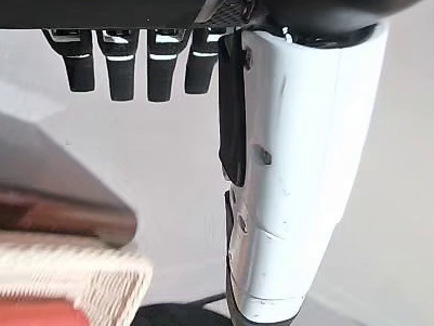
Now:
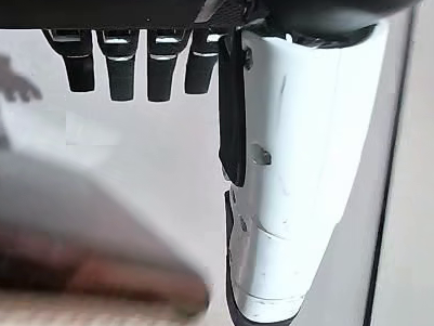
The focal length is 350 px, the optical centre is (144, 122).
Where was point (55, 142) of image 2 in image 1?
[4, 95]
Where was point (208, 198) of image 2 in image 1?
[149, 150]
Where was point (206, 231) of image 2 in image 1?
[145, 178]
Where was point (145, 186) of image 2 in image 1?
[91, 138]
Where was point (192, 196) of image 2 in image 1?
[134, 148]
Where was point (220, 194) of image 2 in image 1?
[160, 146]
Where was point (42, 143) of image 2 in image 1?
out of view
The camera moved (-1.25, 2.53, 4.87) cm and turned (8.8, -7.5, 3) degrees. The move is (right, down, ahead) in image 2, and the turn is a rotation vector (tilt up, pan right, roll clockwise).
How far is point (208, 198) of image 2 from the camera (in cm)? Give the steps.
In image 1: (149, 150)
Lens distortion: small
Corrected for the turn = (149, 150) rotated by (-8.8, 7.5, -3) degrees = (199, 204)
Disparity in x = 199 − 208 = -9 px, too small to triangulate
Estimated depth ≈ 74.5 cm
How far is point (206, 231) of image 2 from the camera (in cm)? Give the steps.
In image 1: (145, 178)
Lens distortion: small
Corrected for the turn = (145, 178) rotated by (-8.8, 7.5, -3) degrees = (197, 235)
Disparity in x = 197 − 206 = -9 px, too small to triangulate
Estimated depth ≈ 74.6 cm
